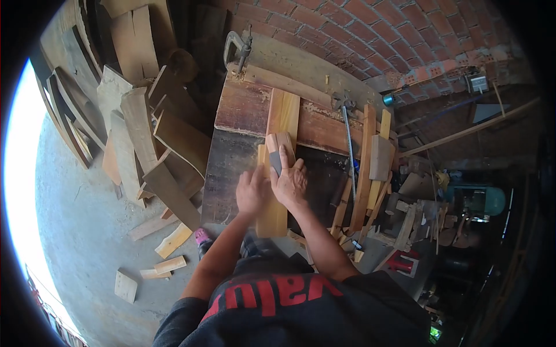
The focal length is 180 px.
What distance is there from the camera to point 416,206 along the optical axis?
4.183 ft

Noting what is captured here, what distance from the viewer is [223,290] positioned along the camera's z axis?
21.5cm

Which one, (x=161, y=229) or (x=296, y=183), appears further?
(x=161, y=229)

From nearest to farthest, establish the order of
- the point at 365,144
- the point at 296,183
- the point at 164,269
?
the point at 296,183 → the point at 365,144 → the point at 164,269

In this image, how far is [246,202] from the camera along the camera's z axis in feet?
1.560

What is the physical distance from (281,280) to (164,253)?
121.8 centimetres

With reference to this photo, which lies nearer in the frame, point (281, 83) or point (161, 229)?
point (281, 83)

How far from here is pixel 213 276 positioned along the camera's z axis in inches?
10.81

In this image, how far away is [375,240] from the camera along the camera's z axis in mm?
1792

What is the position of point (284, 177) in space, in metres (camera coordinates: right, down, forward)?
(0.017, 0.009, 0.451)

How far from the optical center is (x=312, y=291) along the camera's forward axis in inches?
8.59

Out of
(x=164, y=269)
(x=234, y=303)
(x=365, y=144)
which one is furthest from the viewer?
(x=164, y=269)

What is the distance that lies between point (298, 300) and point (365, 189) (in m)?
0.561

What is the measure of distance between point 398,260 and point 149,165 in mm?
2756

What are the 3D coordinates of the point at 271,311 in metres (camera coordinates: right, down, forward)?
(-0.009, 0.183, 0.185)

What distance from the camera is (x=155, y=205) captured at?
3.334 feet

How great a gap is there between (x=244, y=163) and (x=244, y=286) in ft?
1.184

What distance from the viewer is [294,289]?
22.3cm

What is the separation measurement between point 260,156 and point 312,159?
0.201 meters

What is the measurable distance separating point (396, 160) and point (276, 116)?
70.7 centimetres

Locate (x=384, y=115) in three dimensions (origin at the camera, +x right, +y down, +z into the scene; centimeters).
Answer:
(51.4, -28.4, 71.8)

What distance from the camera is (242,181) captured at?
1.566ft

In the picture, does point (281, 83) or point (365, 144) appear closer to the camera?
point (281, 83)
